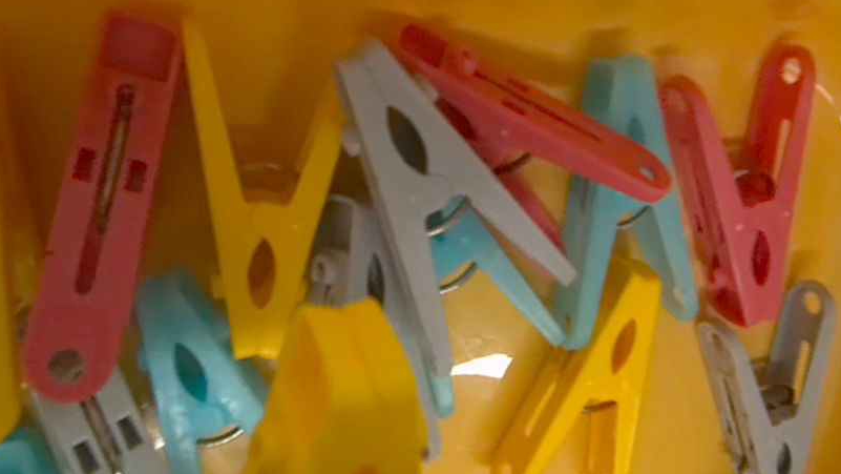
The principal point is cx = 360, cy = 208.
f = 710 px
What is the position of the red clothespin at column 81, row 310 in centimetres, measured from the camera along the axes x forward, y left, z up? 10.0, 4.4, -1.2
